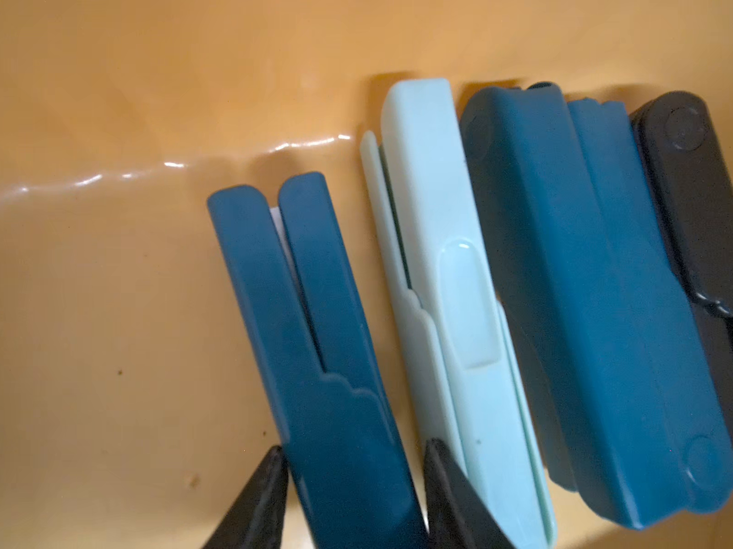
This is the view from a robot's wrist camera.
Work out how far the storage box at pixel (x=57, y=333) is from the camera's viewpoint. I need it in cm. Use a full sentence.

In this image, the depth of the storage box at pixel (x=57, y=333) is roughly 9.4 cm.

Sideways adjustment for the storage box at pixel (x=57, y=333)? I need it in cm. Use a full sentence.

The sideways correction needed to align the end effector with the storage box at pixel (x=57, y=333) is 8.9 cm to the left.

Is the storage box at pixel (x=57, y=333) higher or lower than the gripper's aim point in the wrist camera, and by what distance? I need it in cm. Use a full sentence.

Seen from the wrist camera, the storage box at pixel (x=57, y=333) sits off the gripper axis vertically, at 3.4 cm up.

